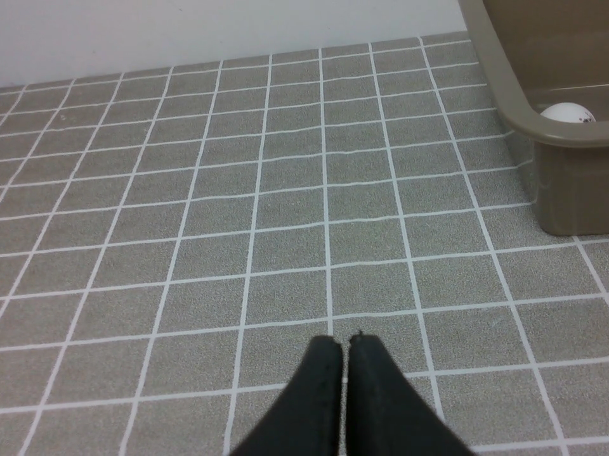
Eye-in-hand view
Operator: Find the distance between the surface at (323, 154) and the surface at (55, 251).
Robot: Roughly 192 millimeters.
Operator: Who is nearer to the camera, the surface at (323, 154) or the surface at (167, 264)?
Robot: The surface at (167, 264).
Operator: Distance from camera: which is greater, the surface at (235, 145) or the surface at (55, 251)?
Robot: The surface at (235, 145).
